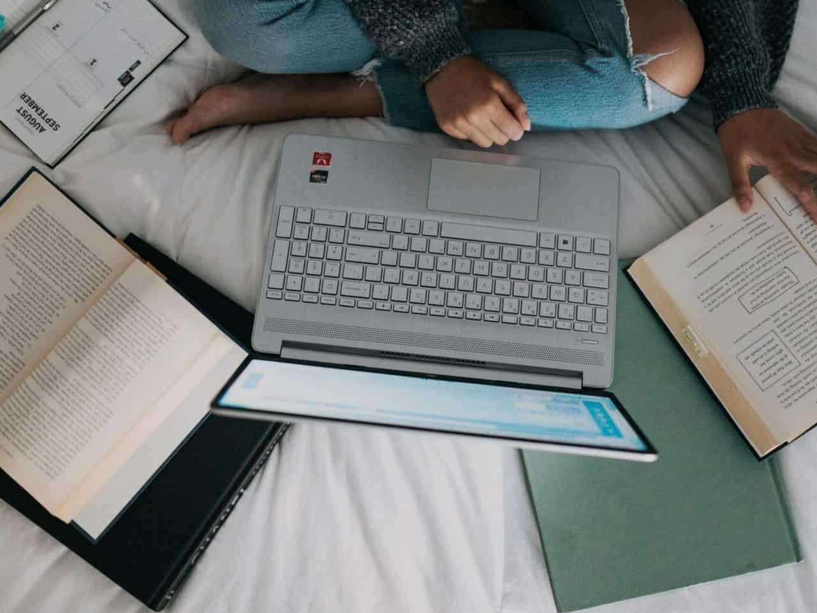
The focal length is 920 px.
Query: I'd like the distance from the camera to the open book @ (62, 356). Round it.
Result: 0.94m
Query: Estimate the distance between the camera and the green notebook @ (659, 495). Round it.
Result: 0.94m
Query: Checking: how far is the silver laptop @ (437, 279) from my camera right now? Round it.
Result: 0.93m
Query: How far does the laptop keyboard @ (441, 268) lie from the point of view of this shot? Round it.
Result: 0.93m
